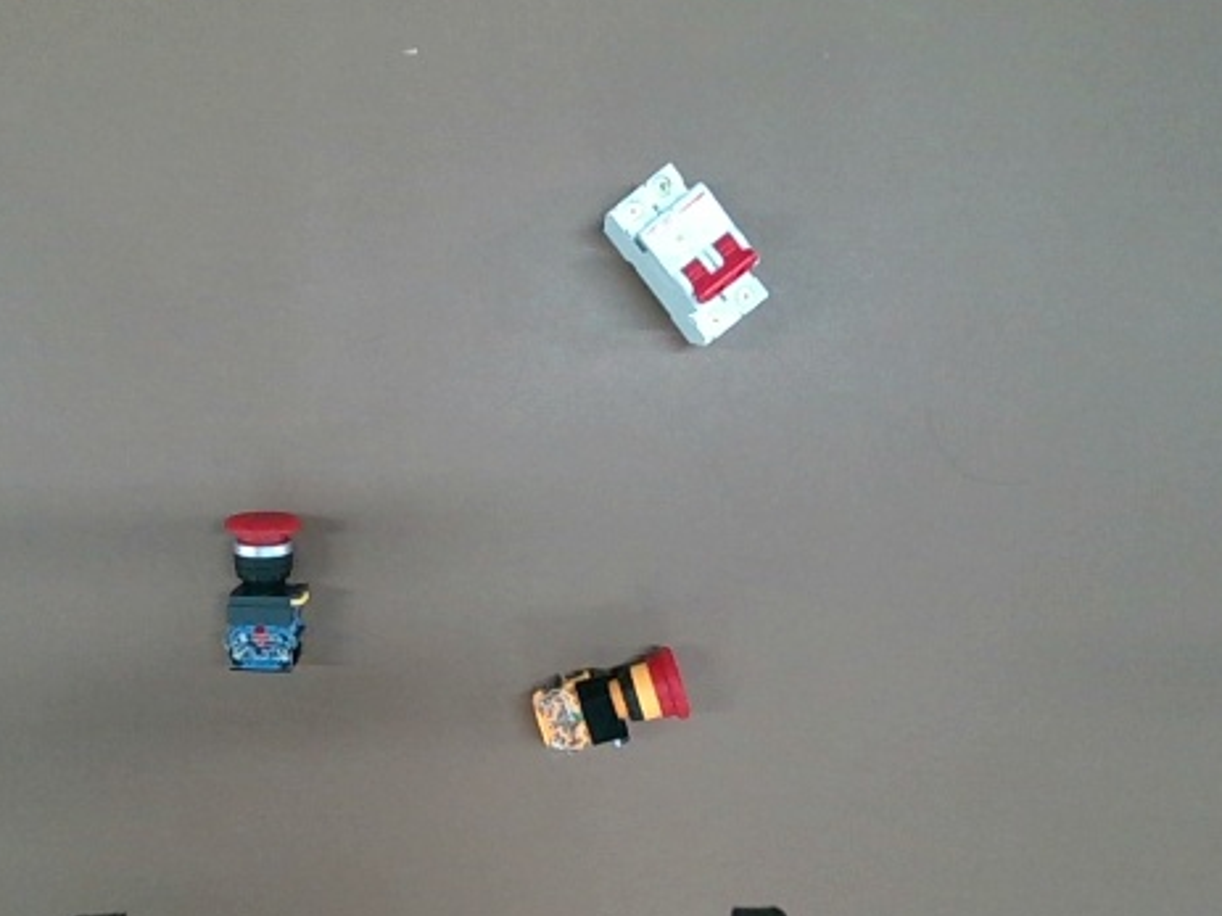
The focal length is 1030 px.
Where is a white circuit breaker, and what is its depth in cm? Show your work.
Pixel: (669, 228)
Opposite edges: (639, 189), (740, 318)
Size in the image = √((740 - 639)² + (318 - 189)²) = 164 px
Actual size ≈ 7.5 cm
Depth = focal length · actual size / size in the image = 1030 · 7.5 / 164 = 47.1 cm
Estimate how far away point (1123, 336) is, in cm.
51.7
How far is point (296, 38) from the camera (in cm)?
49.6
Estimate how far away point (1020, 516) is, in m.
0.531
